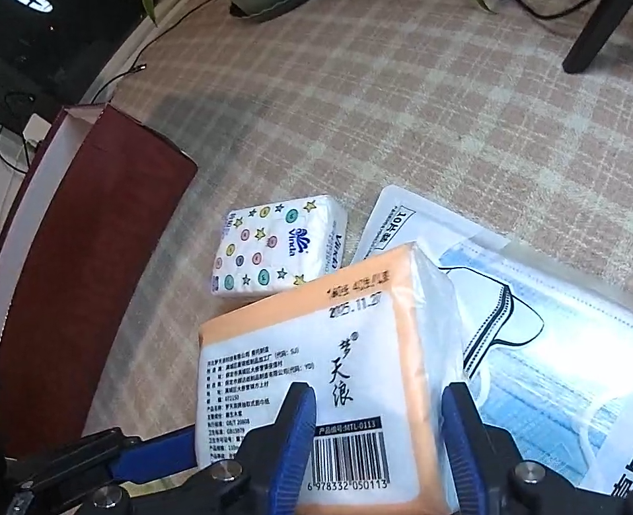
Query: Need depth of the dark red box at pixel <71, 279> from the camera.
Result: Approx. 0.278 m.
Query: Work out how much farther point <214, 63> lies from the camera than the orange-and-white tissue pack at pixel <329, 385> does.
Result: Approx. 0.286 m.
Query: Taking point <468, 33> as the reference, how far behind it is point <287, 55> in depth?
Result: Approx. 0.098 m.
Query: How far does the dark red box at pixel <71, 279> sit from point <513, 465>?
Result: Approx. 0.313 m.
